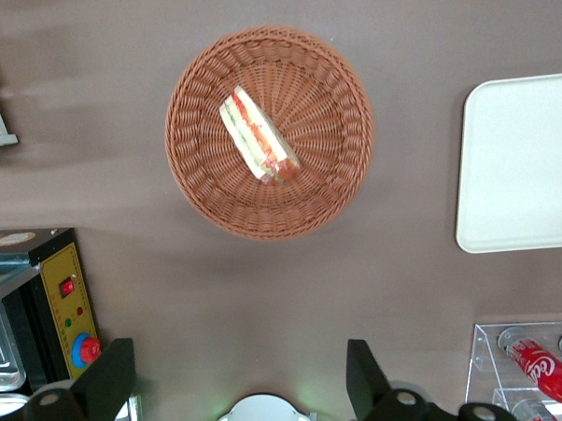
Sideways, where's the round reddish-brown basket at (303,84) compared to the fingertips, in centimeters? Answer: right by 6.2 centimeters
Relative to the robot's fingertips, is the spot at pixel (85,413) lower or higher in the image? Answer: lower
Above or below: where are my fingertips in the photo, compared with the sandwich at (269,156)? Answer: below
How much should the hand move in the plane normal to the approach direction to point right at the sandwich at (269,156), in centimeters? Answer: right by 1.2 centimeters, up by 9.3 centimeters
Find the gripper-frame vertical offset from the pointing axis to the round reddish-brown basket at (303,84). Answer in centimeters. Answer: up by 19.8 centimeters
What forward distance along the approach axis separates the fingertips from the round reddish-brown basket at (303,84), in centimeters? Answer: 39.3 centimeters
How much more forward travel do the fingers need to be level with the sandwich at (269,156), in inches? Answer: 11.8 inches
